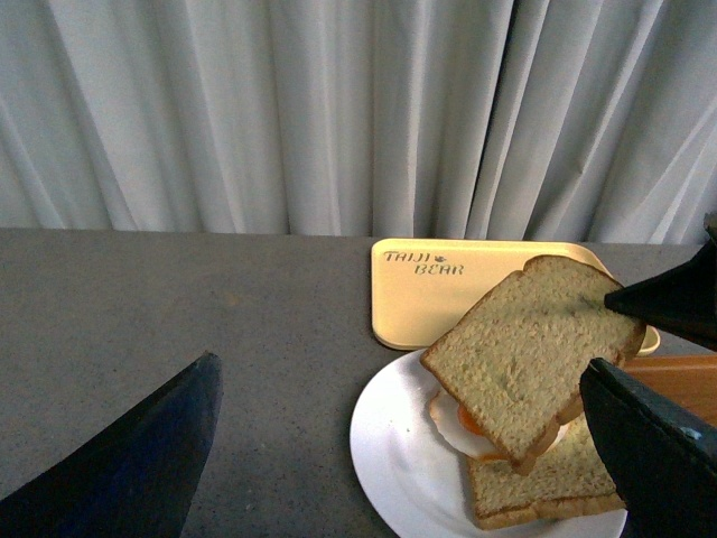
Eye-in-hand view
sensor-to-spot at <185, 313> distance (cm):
52
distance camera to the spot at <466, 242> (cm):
64
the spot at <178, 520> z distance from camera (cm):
8
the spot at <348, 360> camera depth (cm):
45
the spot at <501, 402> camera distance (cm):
29
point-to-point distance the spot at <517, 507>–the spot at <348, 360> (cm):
21
